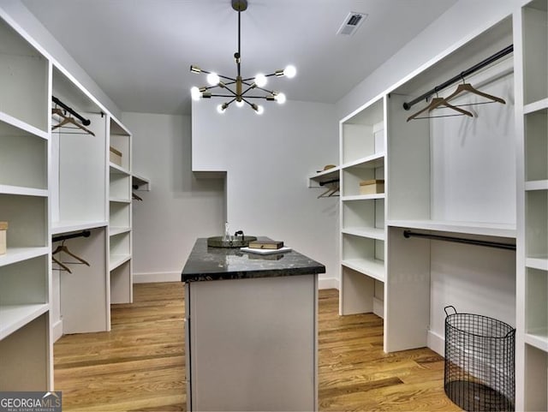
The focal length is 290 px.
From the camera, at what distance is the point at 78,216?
8.70 ft

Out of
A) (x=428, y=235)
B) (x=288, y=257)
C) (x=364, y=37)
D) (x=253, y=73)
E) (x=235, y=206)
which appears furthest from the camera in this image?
(x=235, y=206)

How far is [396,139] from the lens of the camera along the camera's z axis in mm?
2275

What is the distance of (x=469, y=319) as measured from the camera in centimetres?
201

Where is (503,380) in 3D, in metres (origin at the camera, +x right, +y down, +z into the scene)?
(1.37, 1.04, 1.74)

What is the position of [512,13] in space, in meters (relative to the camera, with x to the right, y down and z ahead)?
(1.04, -0.84, 1.27)

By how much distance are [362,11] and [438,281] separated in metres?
2.15

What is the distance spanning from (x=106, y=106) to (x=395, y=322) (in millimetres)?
4021

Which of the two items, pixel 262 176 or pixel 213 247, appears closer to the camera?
pixel 213 247

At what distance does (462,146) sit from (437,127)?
0.30 metres

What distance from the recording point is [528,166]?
124 cm

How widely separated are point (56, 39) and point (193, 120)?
155 centimetres

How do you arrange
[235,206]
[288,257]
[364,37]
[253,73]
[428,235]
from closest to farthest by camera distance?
[288,257] → [428,235] → [364,37] → [253,73] → [235,206]

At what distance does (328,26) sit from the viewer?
2.35 meters

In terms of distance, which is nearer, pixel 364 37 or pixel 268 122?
pixel 364 37

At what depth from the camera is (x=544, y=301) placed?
1.25 m

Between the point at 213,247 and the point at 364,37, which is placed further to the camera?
the point at 364,37

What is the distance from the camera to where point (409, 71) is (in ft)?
8.50

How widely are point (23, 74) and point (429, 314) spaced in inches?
124

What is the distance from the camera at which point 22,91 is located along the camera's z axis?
5.08 ft

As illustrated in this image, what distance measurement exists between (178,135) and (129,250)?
191cm

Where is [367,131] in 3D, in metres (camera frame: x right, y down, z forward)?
(1.02, -0.81, 3.17)

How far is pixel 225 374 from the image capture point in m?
1.35
